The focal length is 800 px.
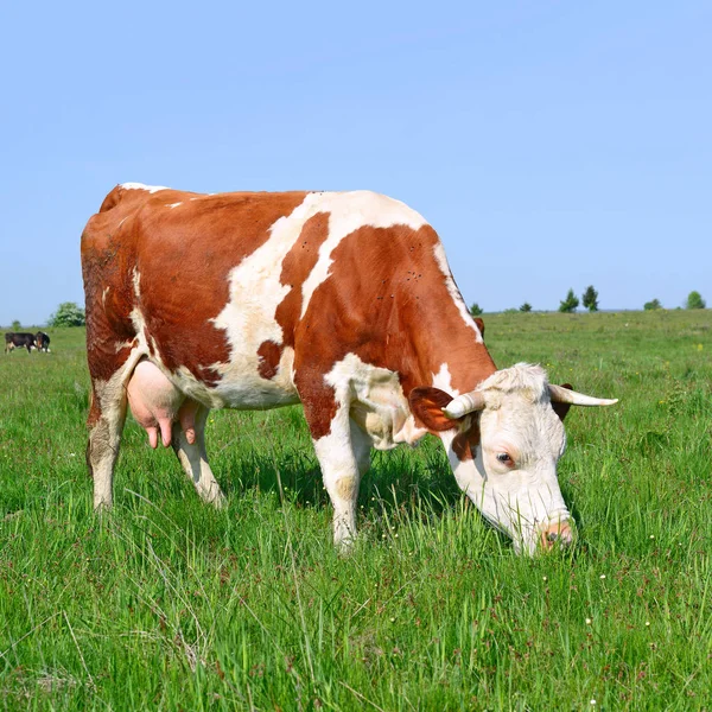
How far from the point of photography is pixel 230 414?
30.6 ft

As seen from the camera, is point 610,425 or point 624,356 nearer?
point 610,425

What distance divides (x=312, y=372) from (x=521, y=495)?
1474 mm

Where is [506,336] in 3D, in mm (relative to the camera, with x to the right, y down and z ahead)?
(5459, -712, 28953)

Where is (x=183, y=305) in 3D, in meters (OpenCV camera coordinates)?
(-1.21, -0.35, 5.58)

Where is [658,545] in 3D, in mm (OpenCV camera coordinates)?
(1603, 1005, 4227)

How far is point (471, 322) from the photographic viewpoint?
15.6 feet

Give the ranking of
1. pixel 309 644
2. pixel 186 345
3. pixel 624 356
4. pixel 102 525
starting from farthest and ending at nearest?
pixel 624 356
pixel 186 345
pixel 102 525
pixel 309 644

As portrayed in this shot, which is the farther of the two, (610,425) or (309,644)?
(610,425)

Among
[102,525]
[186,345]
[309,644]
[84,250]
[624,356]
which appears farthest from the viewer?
[624,356]

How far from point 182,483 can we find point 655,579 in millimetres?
3629

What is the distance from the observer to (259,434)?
789 centimetres

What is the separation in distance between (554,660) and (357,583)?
1.01 m

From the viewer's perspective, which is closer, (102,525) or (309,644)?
(309,644)

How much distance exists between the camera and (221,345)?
17.7 feet

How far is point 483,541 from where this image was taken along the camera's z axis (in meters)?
4.26

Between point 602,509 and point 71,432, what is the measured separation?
5.65m

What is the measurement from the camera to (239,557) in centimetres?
431

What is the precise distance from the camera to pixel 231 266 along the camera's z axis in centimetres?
540

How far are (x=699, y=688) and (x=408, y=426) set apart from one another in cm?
237

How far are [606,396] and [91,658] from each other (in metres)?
7.92

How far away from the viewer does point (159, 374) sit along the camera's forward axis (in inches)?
242

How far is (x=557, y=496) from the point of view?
414cm
